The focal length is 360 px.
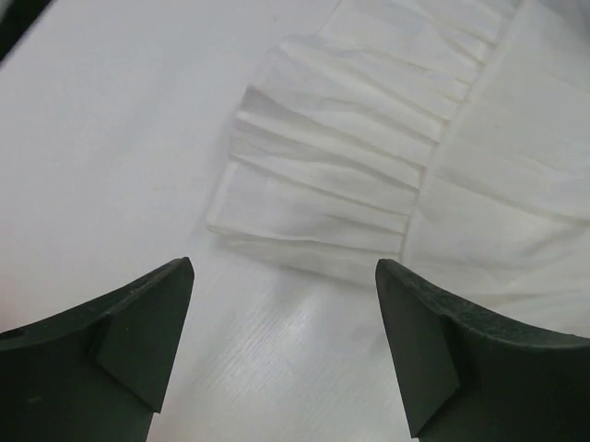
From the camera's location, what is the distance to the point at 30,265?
0.31 m

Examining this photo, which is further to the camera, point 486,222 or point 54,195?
point 54,195

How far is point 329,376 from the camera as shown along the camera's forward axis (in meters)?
0.28

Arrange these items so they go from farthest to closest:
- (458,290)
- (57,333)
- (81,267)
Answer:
(81,267), (458,290), (57,333)

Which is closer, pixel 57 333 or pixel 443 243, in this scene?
pixel 57 333

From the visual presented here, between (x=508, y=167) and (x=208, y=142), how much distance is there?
9.53 inches

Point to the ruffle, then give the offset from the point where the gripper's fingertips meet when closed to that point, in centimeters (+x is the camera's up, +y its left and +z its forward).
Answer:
(341, 184), offset (5.0, -4.1, 14.1)

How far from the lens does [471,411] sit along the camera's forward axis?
0.239 feet

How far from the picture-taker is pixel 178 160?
0.31 m

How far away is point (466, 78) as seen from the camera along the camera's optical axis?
0.29 m

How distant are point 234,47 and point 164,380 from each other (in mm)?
283

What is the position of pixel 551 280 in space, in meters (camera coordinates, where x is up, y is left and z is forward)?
(-0.040, -0.188, 0.264)

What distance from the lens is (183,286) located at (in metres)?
0.14

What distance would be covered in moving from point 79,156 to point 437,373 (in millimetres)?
340

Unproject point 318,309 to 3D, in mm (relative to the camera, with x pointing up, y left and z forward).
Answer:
(-66, -16, 283)

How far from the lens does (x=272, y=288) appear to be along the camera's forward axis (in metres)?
0.29

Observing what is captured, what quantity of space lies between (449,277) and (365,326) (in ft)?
0.24

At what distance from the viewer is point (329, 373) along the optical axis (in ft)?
0.91
